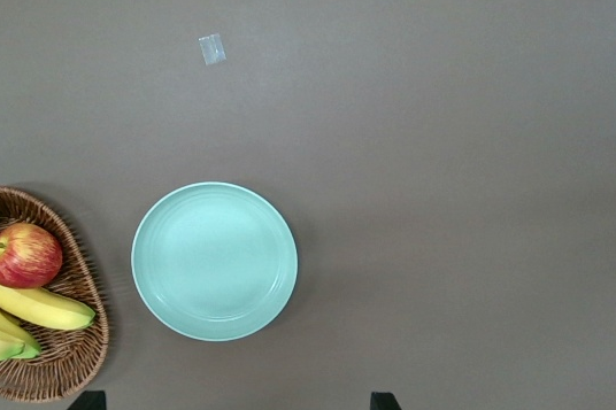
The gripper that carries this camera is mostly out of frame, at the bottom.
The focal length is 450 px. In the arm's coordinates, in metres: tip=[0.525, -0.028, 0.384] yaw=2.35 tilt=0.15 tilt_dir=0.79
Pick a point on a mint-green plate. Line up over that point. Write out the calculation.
Mint-green plate: at (215, 262)
Where the gripper would land: (258, 210)
Error right in the image ~ -0.055 m
Error up in the image ~ -0.065 m
Image right, in the arm's axes = (cos(yaw), sin(yaw)) = (cos(2.35), sin(2.35)) = (-0.703, 0.711)
Image up, in the arm's axes = (-sin(yaw), cos(yaw)) = (-0.711, -0.703)
Move = error right * image right + error up * image up = -0.055 * (-0.703, 0.711) + (-0.065) * (-0.711, -0.703) = (0.085, 0.007) m
Target = tip + move = (0.525, -0.028) + (0.085, 0.007) = (0.610, -0.021) m
Length of the move = sqrt(0.085**2 + 0.007**2) = 0.085 m
Lined up already (within 0.02 m)? 0.085 >= 0.02, so no
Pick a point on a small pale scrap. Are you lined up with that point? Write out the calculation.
Small pale scrap: at (213, 49)
Where the gripper would land: (258, 210)
Error right in the image ~ -0.048 m
Error up in the image ~ 0.184 m
Image right, in the arm's axes = (cos(yaw), sin(yaw)) = (cos(2.35), sin(2.35)) = (-0.703, 0.711)
Image up, in the arm's axes = (-sin(yaw), cos(yaw)) = (-0.711, -0.703)
Move = error right * image right + error up * image up = -0.048 * (-0.703, 0.711) + 0.184 * (-0.711, -0.703) = (-0.097, -0.163) m
Target = tip + move = (0.525, -0.028) + (-0.097, -0.163) = (0.428, -0.191) m
Length of the move = sqrt((-0.097)**2 + (-0.163)**2) = 0.190 m
Lined up (within 0.02 m)? 0.190 >= 0.02, so no
